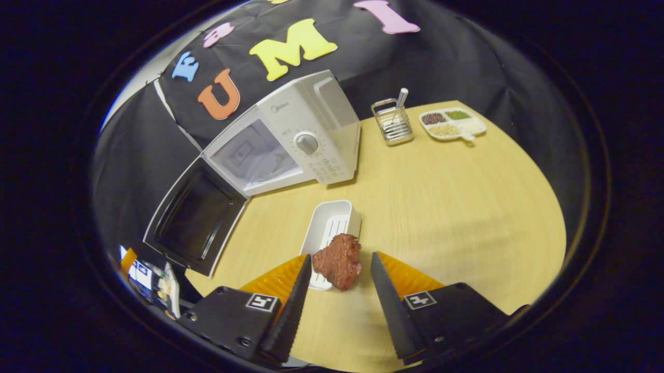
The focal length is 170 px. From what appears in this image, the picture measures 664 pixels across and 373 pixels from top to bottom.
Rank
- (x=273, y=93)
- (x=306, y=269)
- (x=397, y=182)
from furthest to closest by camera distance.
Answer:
(x=397, y=182), (x=273, y=93), (x=306, y=269)

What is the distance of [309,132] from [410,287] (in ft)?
0.88

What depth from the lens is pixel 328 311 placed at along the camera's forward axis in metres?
0.17

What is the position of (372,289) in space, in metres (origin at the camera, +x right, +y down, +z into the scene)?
(0.048, 0.146, 0.176)

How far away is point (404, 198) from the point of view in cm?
25.9

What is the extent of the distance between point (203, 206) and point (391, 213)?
49.3 centimetres

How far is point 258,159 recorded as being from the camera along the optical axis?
572mm

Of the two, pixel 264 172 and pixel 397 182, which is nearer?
pixel 397 182

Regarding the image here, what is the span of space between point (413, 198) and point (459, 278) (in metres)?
0.16

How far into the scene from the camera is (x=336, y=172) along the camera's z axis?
1.073ft

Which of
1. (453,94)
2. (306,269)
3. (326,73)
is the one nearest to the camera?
(306,269)

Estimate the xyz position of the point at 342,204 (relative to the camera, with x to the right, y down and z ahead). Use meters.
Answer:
(0.010, 0.027, 0.266)

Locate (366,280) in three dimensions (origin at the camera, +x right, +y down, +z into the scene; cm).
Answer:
(4.1, 13.6, 19.0)

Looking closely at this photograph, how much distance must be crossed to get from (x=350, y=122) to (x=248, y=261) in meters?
0.46

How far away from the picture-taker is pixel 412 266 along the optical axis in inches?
6.89

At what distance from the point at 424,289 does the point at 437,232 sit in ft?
0.46

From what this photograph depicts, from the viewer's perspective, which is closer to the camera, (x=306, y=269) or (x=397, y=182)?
(x=306, y=269)

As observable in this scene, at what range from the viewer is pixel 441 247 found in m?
0.17

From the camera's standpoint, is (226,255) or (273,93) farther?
(226,255)

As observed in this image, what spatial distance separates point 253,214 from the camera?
0.45 meters

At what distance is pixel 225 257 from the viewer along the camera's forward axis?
1.214ft

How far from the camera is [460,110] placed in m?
0.32

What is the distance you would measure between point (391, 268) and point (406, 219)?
0.444 feet
